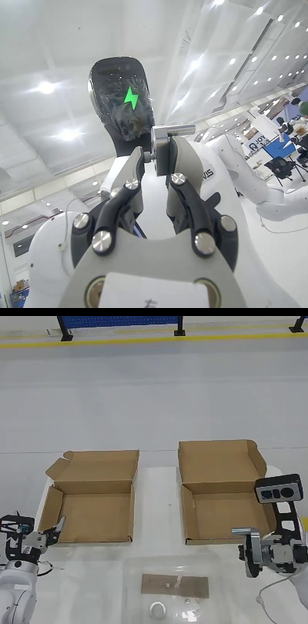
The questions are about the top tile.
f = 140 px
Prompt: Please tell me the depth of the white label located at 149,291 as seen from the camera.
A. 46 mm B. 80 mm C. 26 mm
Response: A.

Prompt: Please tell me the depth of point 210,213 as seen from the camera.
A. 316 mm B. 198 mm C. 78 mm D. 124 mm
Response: C.

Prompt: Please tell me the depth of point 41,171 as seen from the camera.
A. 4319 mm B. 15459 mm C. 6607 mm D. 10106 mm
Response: A.

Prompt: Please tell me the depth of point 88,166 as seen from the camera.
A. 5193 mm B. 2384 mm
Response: A.

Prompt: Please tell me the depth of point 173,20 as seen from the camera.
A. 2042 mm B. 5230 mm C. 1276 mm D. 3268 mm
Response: D.

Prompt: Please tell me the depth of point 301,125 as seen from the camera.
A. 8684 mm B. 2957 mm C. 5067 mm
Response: B.

